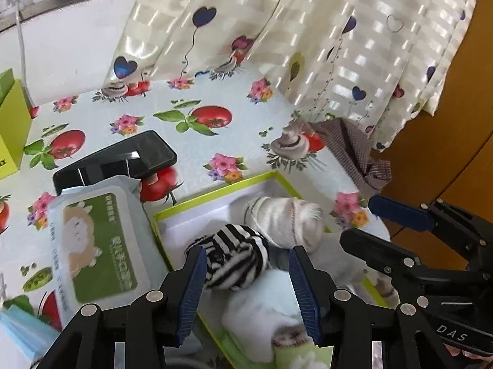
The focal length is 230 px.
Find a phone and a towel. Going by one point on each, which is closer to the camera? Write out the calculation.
Phone: pixel (142, 154), depth ≈ 27.3 cm
Towel: pixel (287, 222), depth ≈ 18.4 cm
Compare the depths: 18.4 < 27.3
Closer: towel
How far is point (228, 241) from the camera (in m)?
0.19
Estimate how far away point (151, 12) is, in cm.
27.1
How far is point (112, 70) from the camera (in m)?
0.33
